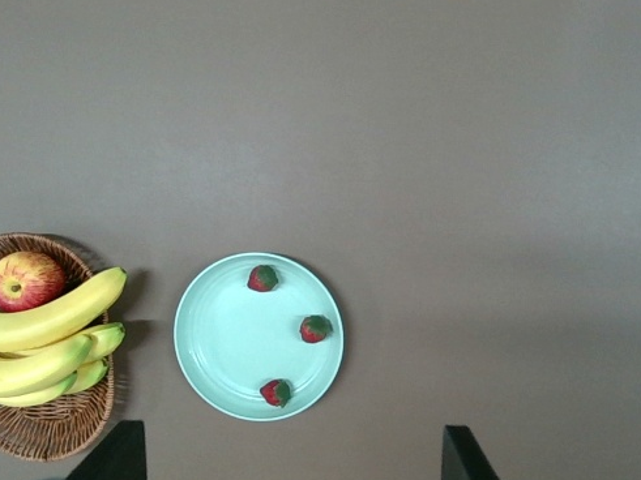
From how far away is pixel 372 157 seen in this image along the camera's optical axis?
0.581 meters

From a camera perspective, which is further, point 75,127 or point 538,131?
point 75,127

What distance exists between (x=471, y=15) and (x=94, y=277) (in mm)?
508

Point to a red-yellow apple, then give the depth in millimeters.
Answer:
[25,281], 555 millimeters

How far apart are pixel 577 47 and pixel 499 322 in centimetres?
31.5

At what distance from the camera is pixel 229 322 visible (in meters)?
0.604

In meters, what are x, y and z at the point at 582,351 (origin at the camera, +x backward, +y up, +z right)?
(-0.568, -0.128, 0.301)

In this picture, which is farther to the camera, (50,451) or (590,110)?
(50,451)

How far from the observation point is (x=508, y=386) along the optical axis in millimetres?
578

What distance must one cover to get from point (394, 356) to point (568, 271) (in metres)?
0.219

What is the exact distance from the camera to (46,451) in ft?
2.007

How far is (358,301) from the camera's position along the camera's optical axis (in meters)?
0.591

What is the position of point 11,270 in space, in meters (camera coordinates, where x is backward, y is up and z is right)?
(-0.554, -0.034, -0.339)

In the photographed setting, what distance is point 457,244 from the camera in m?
0.576

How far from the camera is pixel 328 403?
601 mm

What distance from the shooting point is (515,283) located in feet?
1.876

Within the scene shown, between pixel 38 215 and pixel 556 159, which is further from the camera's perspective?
pixel 38 215

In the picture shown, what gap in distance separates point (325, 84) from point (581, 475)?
54.4 centimetres
